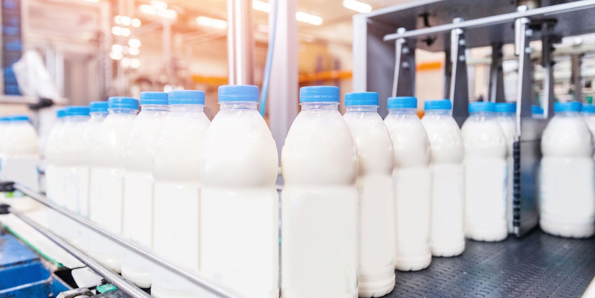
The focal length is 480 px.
From the lens, the milk bottle at pixel (141, 185) is about 56.5 cm away.
The z-distance from the camera to the point at (326, 119) is 47.9 cm.
Looking through the camera, the vertical metal post at pixel (523, 69) is about 80.9 cm away.
The estimated depth of the blue bottle cap at pixel (238, 93) from the camera is 48.0 cm.
The distance between the lens and the point at (174, 151) is 51.4 cm.
